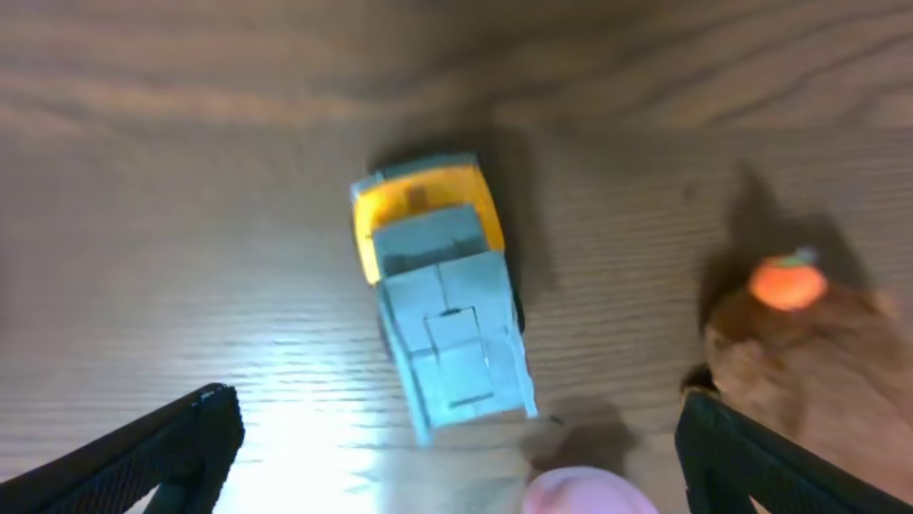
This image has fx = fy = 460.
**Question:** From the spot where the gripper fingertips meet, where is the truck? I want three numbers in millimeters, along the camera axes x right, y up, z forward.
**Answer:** -4, 22, 59

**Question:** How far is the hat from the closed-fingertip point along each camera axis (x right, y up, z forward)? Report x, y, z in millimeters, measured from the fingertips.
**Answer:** 68, -86, 138

